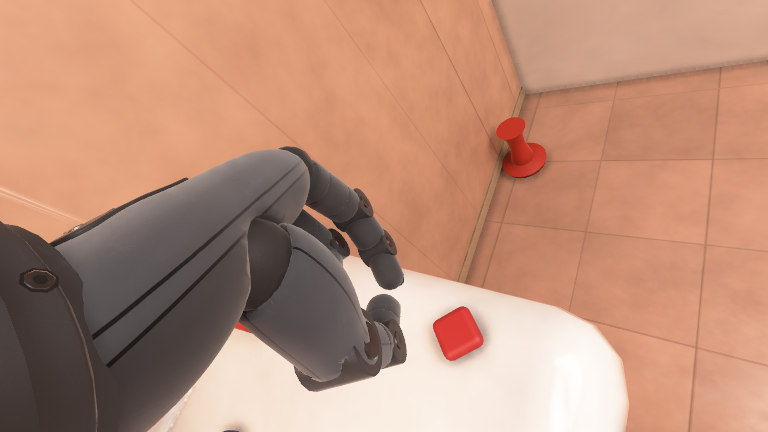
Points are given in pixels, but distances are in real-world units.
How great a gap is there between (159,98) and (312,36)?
1.099 feet

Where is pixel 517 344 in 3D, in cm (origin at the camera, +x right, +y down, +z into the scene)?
(10.8, 10.4, 27.0)

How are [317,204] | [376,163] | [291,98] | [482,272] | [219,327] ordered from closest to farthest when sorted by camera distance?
[219,327], [317,204], [291,98], [376,163], [482,272]

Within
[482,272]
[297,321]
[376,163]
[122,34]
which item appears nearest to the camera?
[297,321]

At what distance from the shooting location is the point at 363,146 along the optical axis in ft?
2.754

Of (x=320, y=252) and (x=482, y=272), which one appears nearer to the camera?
(x=320, y=252)

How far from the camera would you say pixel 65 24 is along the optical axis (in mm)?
423

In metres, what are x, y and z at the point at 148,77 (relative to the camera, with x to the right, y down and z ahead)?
(-0.348, -0.205, 0.493)

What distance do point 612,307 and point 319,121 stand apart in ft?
3.309

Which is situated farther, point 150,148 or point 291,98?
point 291,98

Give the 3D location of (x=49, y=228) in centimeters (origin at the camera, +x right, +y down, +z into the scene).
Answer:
(-43.1, 1.6, 42.9)

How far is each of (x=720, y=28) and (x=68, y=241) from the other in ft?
5.428

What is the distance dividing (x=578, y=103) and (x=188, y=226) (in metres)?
1.691

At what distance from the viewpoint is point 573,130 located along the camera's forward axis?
138.2 cm

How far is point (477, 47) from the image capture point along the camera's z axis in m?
1.234

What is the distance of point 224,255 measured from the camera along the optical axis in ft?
0.230

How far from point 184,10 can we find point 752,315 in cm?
141.0

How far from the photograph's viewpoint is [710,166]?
105.3cm

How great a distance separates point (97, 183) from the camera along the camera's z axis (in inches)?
18.14

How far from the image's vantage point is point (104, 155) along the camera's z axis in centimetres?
46.4

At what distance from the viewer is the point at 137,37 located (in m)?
0.479

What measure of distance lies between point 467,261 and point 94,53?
120.0 cm

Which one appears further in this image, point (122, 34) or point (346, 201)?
point (122, 34)
